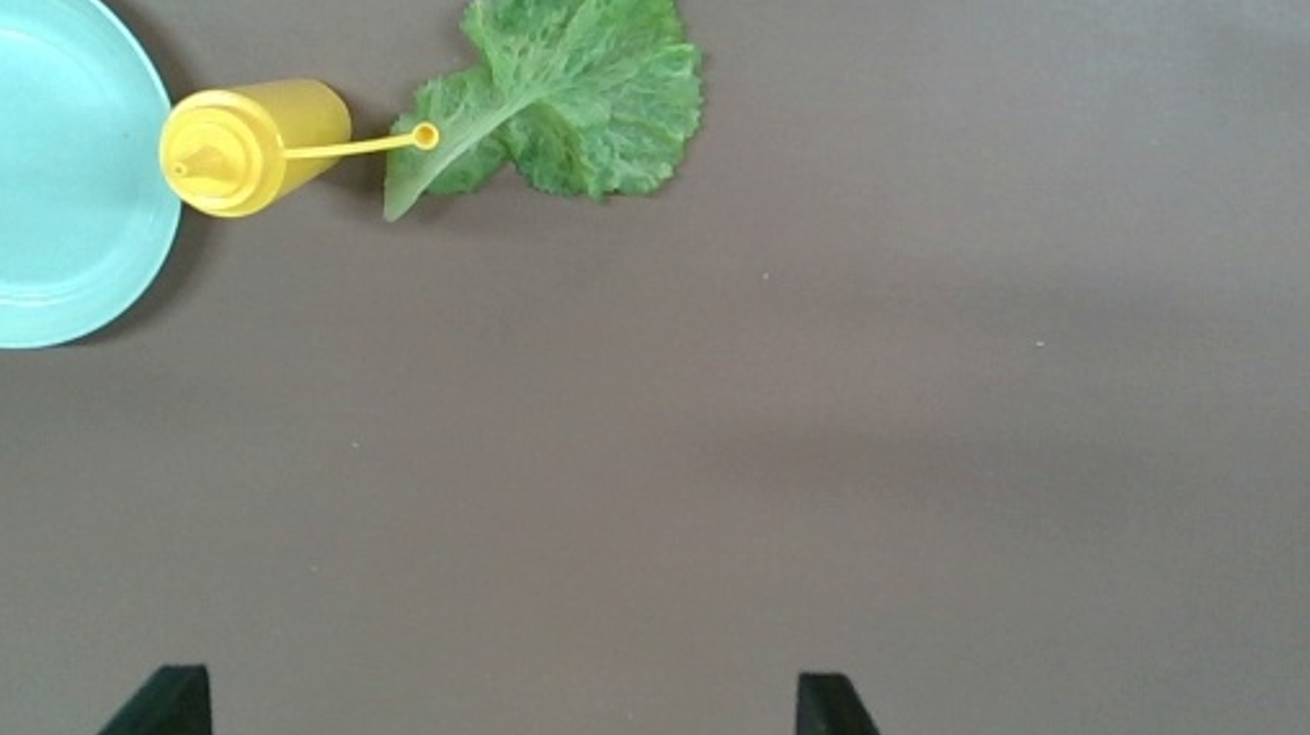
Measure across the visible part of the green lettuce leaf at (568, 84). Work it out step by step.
True size ≈ 13.8 cm
Edges: (415, 100), (698, 72)
Size in pixels = √((698 - 415)² + (100 - 72)²) = 284 px
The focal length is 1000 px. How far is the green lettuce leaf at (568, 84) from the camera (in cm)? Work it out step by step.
Distance from the camera = focal length × true size / size in pixels = 1000 × 13.8 / 284 = 48.6 cm
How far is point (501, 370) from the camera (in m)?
0.544
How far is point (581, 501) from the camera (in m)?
0.566
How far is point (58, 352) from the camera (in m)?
0.543
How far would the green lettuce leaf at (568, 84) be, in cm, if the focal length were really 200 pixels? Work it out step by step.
Distance from the camera = focal length × true size / size in pixels = 200 × 13.8 / 284 = 9.7 cm
